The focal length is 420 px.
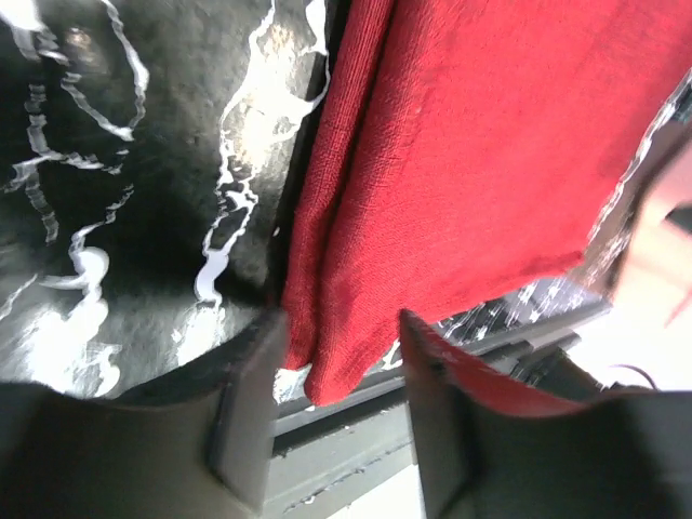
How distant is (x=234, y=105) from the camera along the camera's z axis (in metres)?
0.104

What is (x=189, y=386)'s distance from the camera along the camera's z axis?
0.078 meters

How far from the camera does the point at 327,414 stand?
0.242 m

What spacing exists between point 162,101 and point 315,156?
0.142ft

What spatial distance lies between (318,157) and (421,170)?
0.046m

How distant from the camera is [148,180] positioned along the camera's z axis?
3.97 inches

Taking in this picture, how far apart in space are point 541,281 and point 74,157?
1.119ft

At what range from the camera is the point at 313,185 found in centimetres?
12.6

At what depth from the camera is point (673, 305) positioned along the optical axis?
471mm

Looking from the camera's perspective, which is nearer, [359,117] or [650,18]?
[359,117]

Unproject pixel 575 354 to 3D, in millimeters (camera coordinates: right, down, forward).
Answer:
(299, 119, 548)

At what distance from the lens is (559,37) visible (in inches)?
6.47

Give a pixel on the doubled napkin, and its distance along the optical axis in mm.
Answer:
(487, 140), 171 mm

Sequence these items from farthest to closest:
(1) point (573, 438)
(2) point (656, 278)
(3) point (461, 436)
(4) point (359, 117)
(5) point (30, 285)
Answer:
(2) point (656, 278), (4) point (359, 117), (5) point (30, 285), (3) point (461, 436), (1) point (573, 438)

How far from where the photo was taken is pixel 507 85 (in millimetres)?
160

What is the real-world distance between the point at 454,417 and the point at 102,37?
3.81 inches

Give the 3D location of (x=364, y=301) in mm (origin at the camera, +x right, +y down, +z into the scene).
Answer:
(7, 15, 164)
